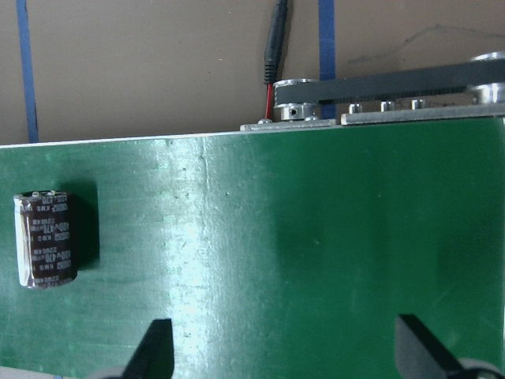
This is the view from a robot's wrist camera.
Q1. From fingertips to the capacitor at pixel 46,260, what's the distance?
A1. 5.5 inches

